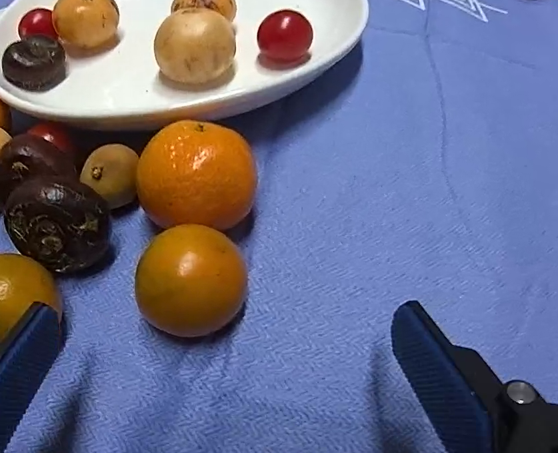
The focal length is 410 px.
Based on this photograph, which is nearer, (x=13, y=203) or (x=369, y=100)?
(x=13, y=203)

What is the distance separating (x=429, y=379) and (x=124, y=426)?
0.322ft

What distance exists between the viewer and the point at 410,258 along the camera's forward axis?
0.164 meters

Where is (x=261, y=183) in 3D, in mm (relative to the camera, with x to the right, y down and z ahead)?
(-8, -19, 183)

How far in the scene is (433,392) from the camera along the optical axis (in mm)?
92

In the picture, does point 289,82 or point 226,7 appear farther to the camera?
point 226,7

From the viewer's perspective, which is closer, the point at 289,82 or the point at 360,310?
the point at 360,310

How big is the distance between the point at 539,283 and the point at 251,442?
0.451 feet

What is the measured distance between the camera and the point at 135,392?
0.423ft

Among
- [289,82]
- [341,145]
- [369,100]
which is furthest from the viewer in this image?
[369,100]

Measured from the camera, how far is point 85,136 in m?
0.181

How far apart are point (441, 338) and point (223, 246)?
7.2cm

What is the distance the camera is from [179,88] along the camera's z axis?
210 millimetres

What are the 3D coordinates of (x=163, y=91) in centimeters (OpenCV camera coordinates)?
(-6.2, -7.3, 20.8)

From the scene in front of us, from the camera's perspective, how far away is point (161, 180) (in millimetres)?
142

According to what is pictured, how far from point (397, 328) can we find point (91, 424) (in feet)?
0.349

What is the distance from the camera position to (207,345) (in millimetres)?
141

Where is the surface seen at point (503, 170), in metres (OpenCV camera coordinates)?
(0.120, -0.027, 0.193)

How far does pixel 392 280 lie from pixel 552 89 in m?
0.213

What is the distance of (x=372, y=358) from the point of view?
0.460ft

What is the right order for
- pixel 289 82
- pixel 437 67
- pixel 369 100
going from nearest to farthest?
1. pixel 289 82
2. pixel 369 100
3. pixel 437 67

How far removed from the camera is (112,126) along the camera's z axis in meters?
0.165

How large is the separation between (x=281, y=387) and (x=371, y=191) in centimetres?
9.4
